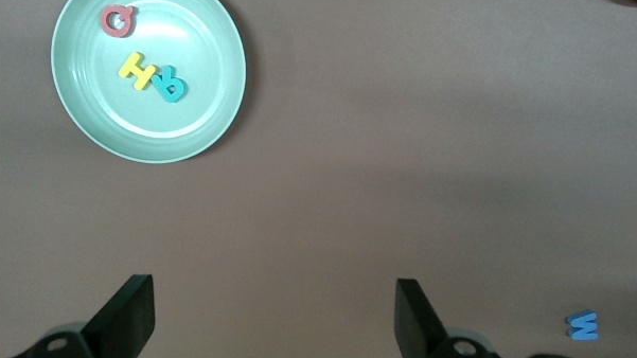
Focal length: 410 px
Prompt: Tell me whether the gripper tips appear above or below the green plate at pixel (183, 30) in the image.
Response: Below

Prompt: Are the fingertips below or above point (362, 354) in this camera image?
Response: Above

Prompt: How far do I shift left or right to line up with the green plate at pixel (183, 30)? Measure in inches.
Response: Left 4.4 in

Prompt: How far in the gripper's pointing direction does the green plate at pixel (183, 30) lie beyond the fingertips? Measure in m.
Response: 0.273 m

